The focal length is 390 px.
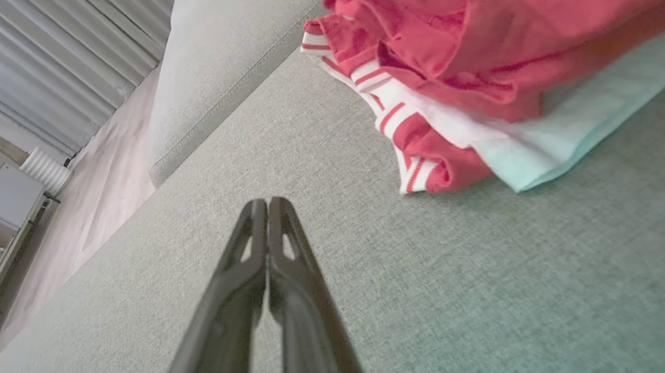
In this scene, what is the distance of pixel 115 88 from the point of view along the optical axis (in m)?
3.313

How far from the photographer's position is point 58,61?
9.998ft

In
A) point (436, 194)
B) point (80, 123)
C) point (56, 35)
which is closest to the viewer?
point (436, 194)

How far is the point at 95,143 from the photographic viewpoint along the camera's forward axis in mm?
3083

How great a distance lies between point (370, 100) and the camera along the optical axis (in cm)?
23.8

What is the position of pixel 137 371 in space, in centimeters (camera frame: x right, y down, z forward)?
(-11.8, 11.3, 22.3)

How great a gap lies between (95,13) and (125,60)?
44.2cm

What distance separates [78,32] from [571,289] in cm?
385.4

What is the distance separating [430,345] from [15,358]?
481 mm

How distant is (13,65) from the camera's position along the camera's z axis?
9.662 ft

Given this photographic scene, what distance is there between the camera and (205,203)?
0.291 metres

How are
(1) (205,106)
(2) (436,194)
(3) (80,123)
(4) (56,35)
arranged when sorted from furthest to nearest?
(3) (80,123), (4) (56,35), (1) (205,106), (2) (436,194)

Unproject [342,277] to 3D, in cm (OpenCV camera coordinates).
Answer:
(0.4, 4.0, 17.9)

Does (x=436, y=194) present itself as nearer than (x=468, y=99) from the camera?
No

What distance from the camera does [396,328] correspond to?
0.155 m

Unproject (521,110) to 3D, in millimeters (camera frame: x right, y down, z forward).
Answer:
(66, -27, 153)

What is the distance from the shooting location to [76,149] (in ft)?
11.423

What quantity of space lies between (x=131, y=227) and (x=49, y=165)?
319.7 cm

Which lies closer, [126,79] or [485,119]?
[485,119]

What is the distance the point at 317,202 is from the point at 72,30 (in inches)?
147.76

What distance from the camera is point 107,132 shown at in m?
3.030

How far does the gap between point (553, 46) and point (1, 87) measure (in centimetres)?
421.3

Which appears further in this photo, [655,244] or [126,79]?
[126,79]
